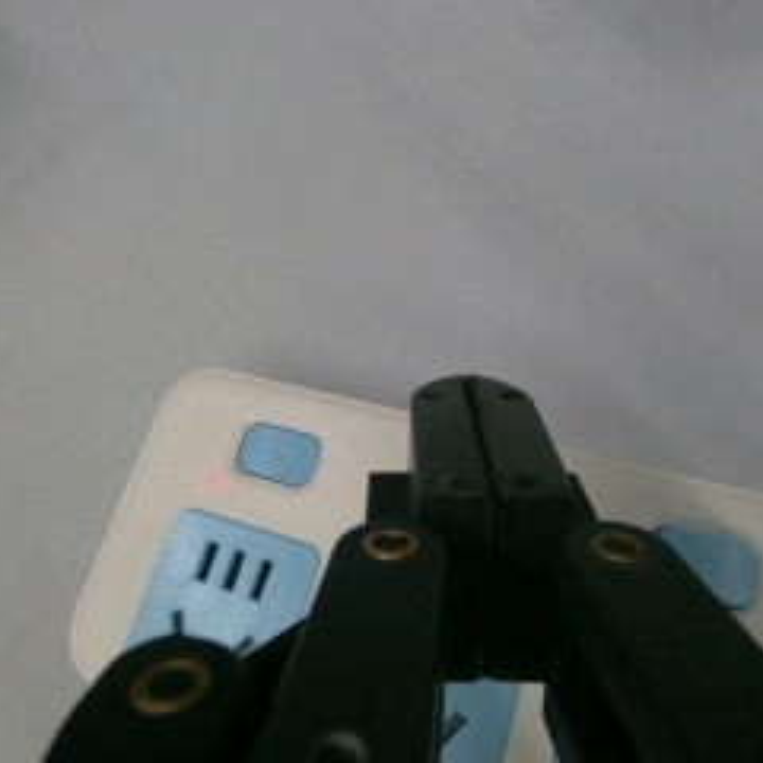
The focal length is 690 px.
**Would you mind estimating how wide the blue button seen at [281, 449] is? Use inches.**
Best guess: 0.5 in.

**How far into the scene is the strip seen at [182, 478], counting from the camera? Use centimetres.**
Around 14.9 cm.

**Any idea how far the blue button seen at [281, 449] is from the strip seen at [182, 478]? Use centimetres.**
Around 2.3 cm.

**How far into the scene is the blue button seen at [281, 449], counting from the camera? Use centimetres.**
About 14.6 cm from the camera.

